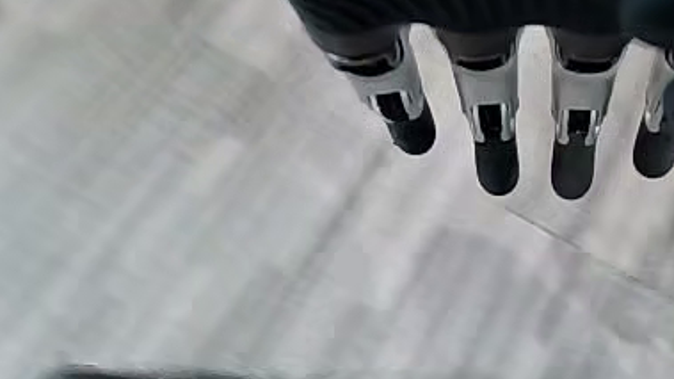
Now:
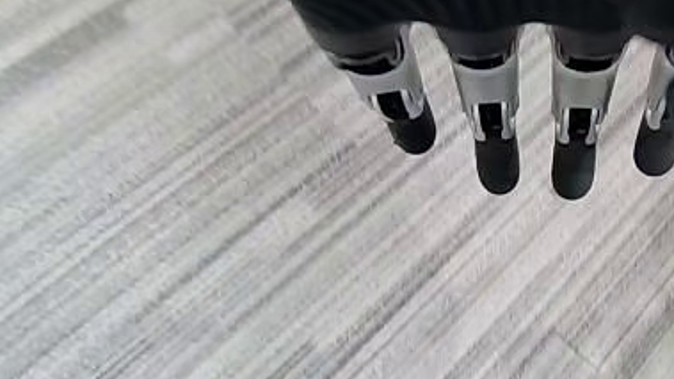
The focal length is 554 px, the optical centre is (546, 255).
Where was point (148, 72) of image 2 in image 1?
[33, 42]
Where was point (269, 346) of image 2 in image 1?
[232, 273]
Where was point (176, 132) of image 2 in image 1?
[79, 94]
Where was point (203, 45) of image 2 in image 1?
[81, 6]
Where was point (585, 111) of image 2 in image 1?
on the gripper
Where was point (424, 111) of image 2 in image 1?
on the gripper
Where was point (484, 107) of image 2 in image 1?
on the gripper
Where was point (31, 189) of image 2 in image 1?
out of view
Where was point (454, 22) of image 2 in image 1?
on the gripper
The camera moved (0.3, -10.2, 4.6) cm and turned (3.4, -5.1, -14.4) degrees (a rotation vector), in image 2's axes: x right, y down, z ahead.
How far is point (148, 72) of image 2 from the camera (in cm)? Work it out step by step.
Same point in image 1: (33, 42)
Lens distortion: small
Without the rotation = (33, 42) rotated by (-3.4, 5.1, 14.4) degrees = (185, -11)
Shift in y = -11 − 72 = -83 px
Pixels from centre = -11 − 255 = -266 px
Depth = (focal length × move down − pixels from centre × move ahead) / shift = (554 × (-10.2) − (-266) × 4.6) / (-83) = (-5650.8 − (-1223.6)) / (-83) = -4427.2 / (-83) = 53.3 cm
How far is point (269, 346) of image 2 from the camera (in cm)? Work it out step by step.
Same point in image 1: (232, 273)
Lens distortion: small
Without the rotation = (232, 273) rotated by (-3.4, 5.1, 14.4) degrees = (295, 235)
Shift in y = 235 − 346 = -111 px
Pixels from centre = 235 − 255 = -20 px
Depth = (focal length × move down − pixels from centre × move ahead) / shift = (554 × (-10.2) − (-20) × 4.6) / (-111) = (-5650.8 − (-92)) / (-111) = -5558.8 / (-111) = 50.1 cm
